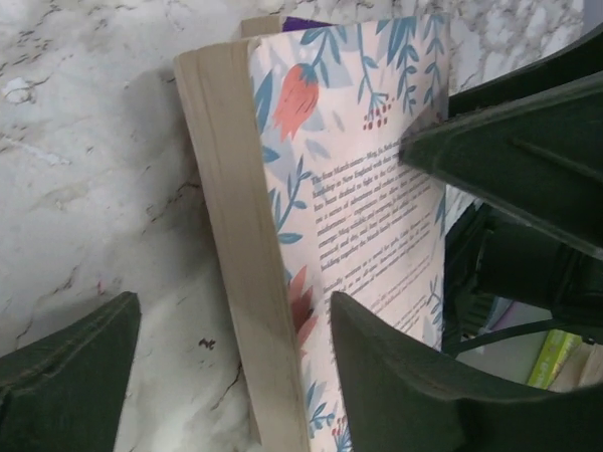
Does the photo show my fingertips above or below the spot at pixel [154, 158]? below
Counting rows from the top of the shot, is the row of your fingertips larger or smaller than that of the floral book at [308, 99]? larger
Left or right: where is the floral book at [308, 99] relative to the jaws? right
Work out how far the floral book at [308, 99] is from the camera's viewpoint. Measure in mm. approximately 134mm
